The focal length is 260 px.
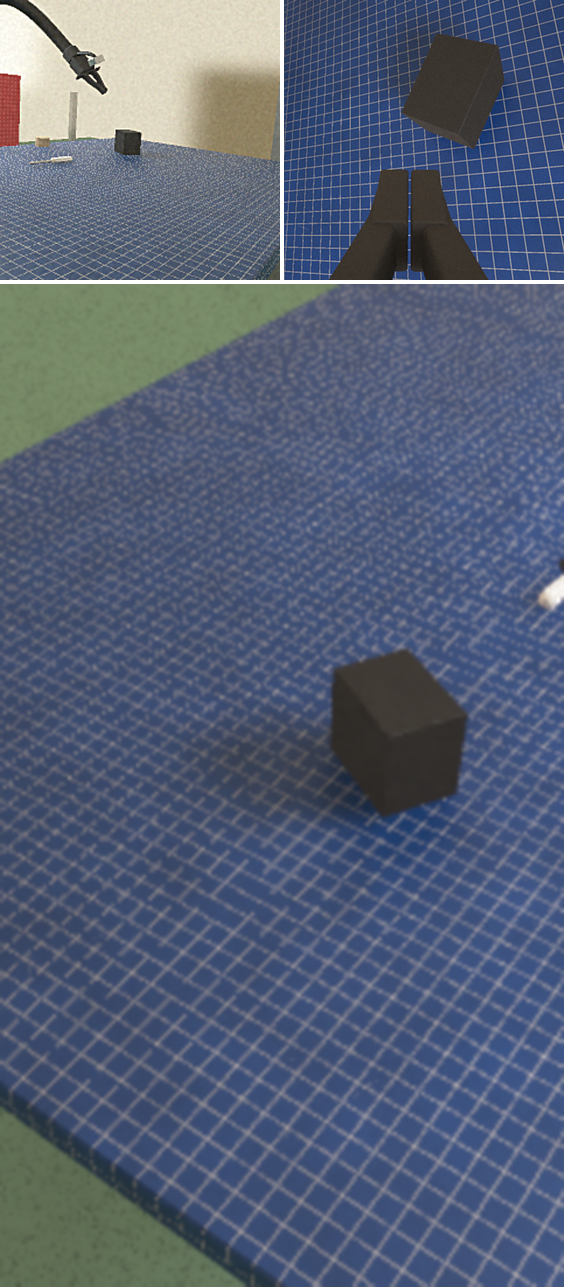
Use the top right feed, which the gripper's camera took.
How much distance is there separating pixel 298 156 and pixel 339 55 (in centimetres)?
16.9

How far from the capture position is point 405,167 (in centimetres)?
32.0

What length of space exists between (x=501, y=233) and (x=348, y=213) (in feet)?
0.620

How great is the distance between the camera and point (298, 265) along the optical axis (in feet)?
1.134

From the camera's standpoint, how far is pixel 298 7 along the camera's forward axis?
0.458m

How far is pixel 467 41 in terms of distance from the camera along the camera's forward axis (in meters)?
0.241

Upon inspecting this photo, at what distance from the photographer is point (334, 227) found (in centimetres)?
33.8

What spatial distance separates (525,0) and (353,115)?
0.257m

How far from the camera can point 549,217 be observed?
0.846 feet

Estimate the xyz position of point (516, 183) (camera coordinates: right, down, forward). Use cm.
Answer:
(9.4, 4.4, 27.4)

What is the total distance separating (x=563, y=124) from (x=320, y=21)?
39.8 cm

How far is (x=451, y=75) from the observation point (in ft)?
0.785

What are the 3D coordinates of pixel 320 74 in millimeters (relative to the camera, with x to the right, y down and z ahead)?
(-166, -105, 405)

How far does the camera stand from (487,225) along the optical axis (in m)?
0.275

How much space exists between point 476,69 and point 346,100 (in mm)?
214

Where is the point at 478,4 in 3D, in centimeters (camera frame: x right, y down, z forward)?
(6.7, -16.9, 33.1)

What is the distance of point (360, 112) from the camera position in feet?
1.184
